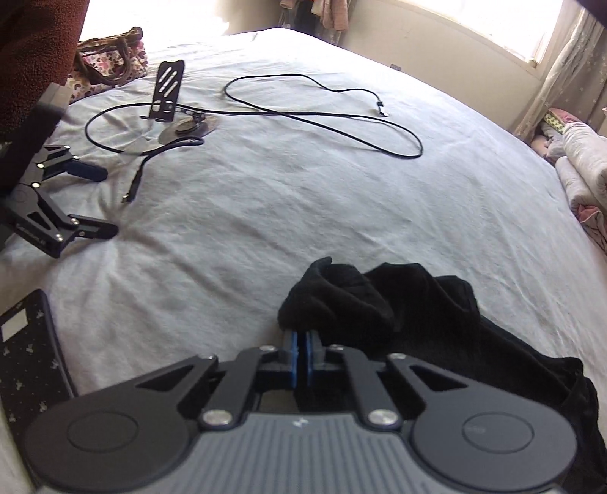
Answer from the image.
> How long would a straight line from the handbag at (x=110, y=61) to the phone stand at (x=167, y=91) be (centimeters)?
Around 37.6 centimeters.
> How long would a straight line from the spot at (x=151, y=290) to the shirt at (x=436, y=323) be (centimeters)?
Around 21.6 centimeters.
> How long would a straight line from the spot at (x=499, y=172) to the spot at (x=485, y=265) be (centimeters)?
Around 36.7 centimeters.
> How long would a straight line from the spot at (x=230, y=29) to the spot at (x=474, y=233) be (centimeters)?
Around 207.2 centimeters.
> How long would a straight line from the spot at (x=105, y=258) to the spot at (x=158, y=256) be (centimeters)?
Around 5.0 centimeters.
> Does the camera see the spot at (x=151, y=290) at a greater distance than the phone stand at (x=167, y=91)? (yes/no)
No.
